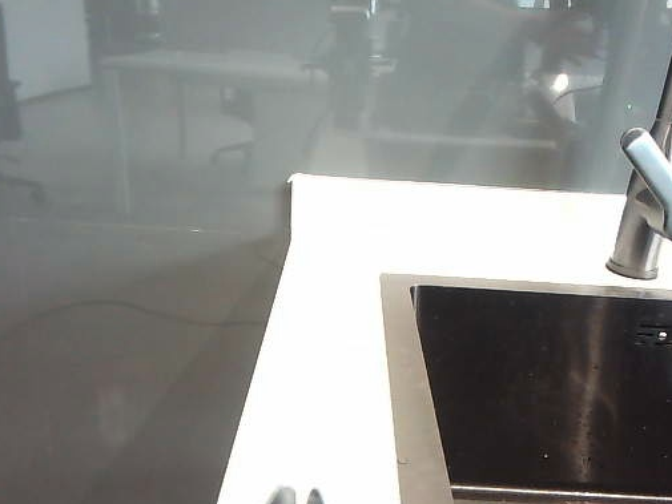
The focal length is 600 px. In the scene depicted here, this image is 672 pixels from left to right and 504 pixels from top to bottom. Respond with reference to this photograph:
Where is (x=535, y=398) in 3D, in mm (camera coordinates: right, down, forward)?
(176, 129, 524)

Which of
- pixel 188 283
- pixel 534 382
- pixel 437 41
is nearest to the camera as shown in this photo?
pixel 534 382

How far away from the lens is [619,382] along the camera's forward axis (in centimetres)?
51.7

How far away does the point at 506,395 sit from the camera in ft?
1.717

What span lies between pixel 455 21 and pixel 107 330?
49.1 centimetres

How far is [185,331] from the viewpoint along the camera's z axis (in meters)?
0.682

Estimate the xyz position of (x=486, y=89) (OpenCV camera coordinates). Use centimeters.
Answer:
(15.0, -16.2, 60.2)

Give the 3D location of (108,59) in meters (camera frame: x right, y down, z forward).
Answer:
(-0.216, -0.184, 0.592)

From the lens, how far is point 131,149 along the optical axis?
61.9 centimetres

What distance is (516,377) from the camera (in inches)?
20.39

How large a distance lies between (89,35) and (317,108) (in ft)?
0.728

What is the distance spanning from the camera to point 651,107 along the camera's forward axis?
0.604 meters

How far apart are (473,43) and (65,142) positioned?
0.413 meters

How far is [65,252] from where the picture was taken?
65.3cm

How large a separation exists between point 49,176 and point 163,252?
0.433ft

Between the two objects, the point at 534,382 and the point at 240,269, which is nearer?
the point at 534,382

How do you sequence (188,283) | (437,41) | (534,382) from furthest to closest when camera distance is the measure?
(188,283)
(437,41)
(534,382)

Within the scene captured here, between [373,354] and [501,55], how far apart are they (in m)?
0.365

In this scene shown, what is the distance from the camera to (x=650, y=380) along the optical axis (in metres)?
0.515

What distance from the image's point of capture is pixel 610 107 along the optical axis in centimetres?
60.6

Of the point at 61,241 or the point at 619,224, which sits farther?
the point at 61,241

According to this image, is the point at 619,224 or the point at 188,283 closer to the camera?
the point at 619,224

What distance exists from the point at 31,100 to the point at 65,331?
0.249m
